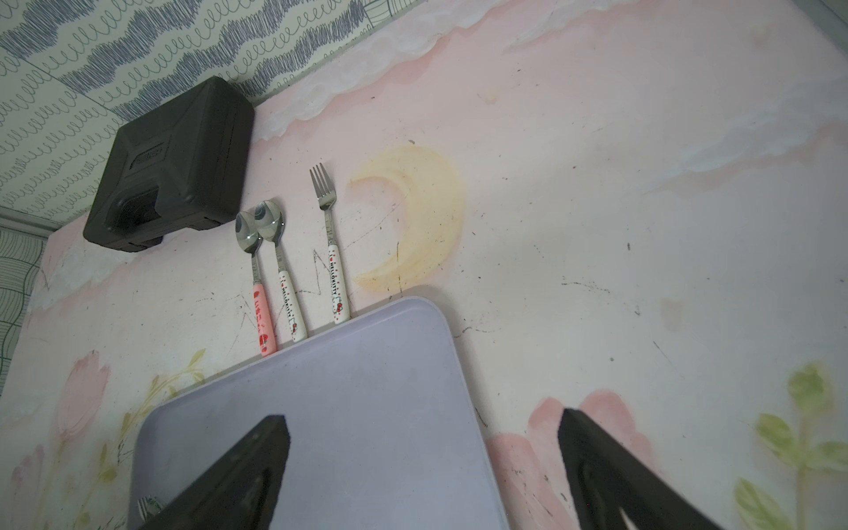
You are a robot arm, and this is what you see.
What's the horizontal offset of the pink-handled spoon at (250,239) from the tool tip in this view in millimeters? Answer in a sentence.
The horizontal offset in the image from the tool tip to the pink-handled spoon at (250,239) is 213 mm to the left.
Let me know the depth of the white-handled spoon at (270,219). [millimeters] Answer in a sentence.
The distance from the camera to the white-handled spoon at (270,219) is 357 mm.
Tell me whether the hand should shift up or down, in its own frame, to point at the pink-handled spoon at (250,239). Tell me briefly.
Go down.
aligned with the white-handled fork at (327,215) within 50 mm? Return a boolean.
False
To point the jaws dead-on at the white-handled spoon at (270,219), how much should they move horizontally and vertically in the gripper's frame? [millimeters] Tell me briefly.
Go 183 mm to the left and 31 mm down.
